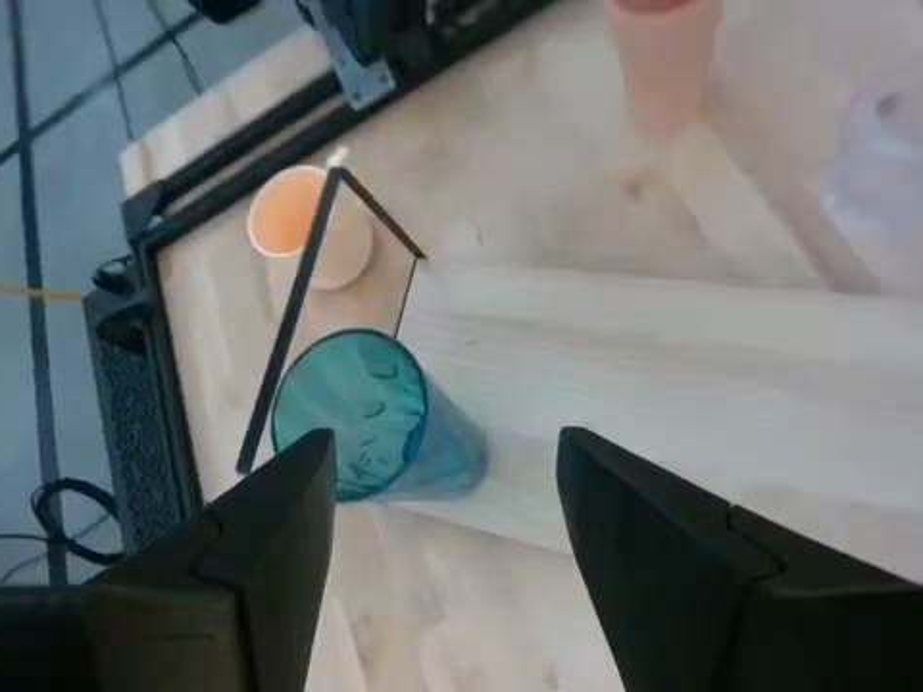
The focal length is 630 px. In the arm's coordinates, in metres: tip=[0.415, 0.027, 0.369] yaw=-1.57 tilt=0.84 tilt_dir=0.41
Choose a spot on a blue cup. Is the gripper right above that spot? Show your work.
Blue cup: pixel (356, 387)
Going straight down, the gripper lands at: (630, 575)
Offset right in the picture ≈ -0.110 m
Offset up in the picture ≈ 0.088 m
Picture right, in the arm's axes = (cos(yaw), sin(yaw)) = (cos(-1.57), sin(-1.57)) = (0.001, -1.000)
Picture up, in the arm's axes = (-sin(yaw), cos(yaw)) = (1.000, 0.001)
Move = offset right · picture right + offset up · picture up = -0.110 · (0.001, -1.000) + 0.088 · (1.000, 0.001) = (0.088, 0.110) m
Target = tip + move = (0.415, 0.027) + (0.088, 0.110) = (0.503, 0.137) m
Length of the move = √(0.088² + 0.110²) = 0.141 m
Lined up (within 0.02 m)? 0.141 ≥ 0.02, so no
